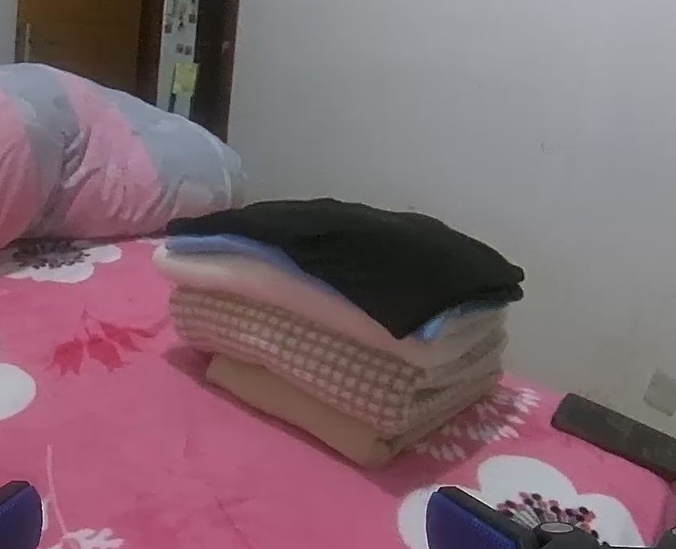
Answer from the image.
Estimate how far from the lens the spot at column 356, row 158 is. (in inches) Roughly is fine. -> 71 in.
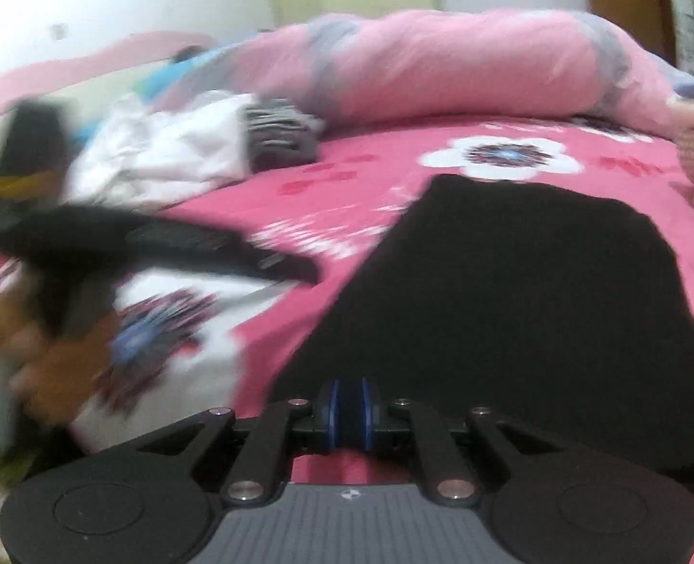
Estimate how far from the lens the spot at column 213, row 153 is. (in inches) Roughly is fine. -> 22 in.
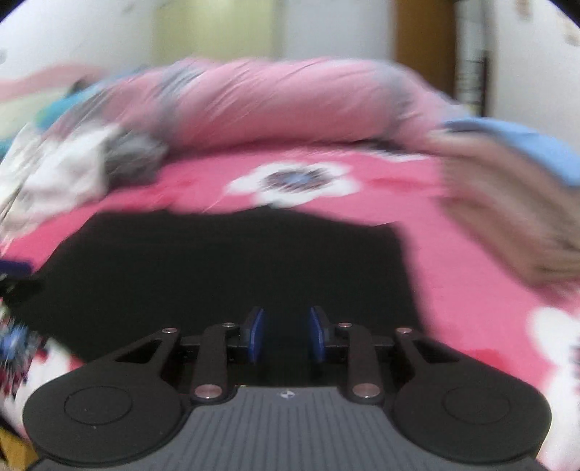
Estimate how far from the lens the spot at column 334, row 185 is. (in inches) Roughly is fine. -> 20 in.
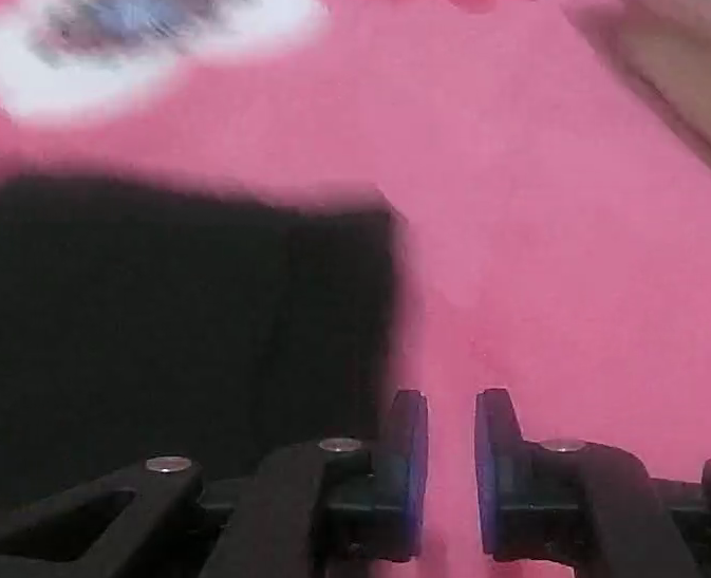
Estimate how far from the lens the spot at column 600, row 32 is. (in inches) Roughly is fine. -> 17 in.
